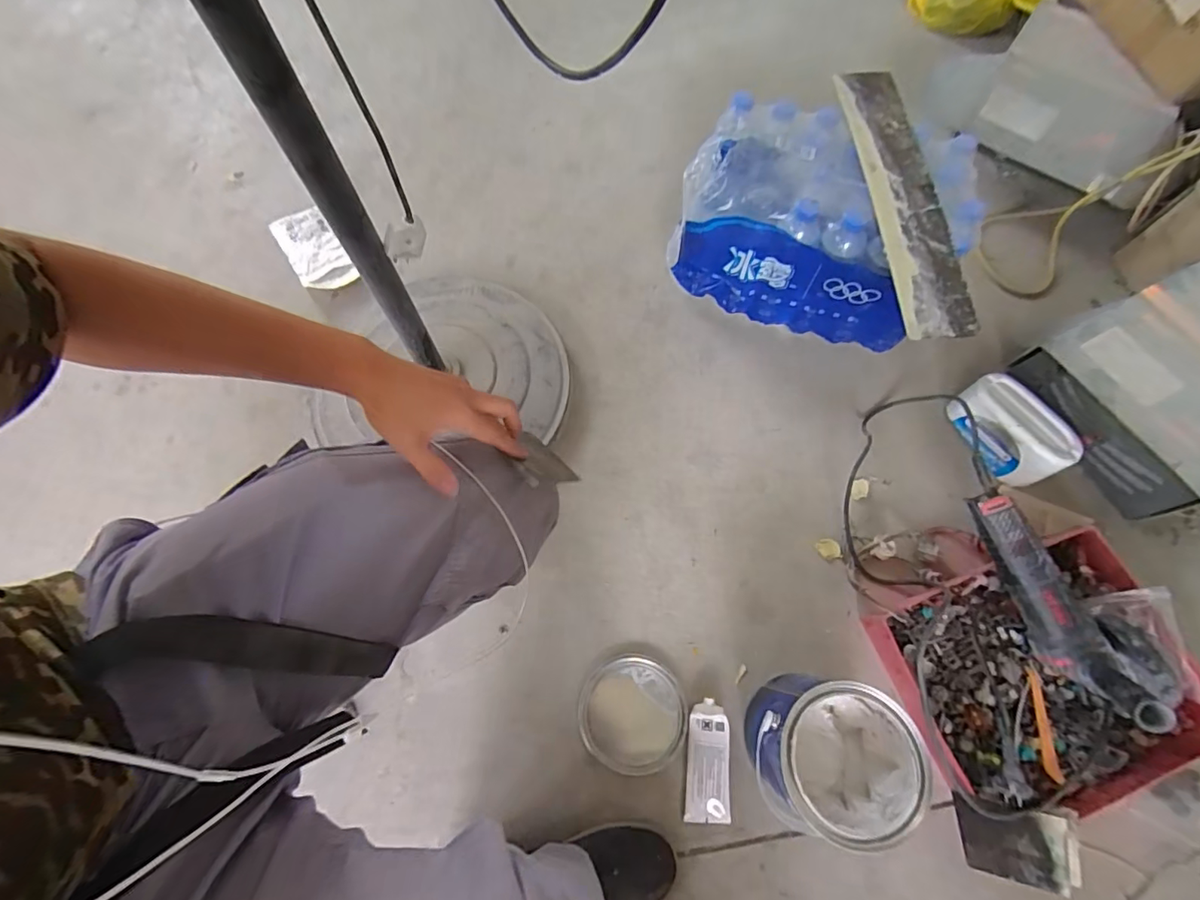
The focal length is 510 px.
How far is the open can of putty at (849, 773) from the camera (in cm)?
58.3
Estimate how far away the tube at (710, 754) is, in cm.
63.9
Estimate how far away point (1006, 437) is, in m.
0.725
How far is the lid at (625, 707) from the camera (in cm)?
66.6
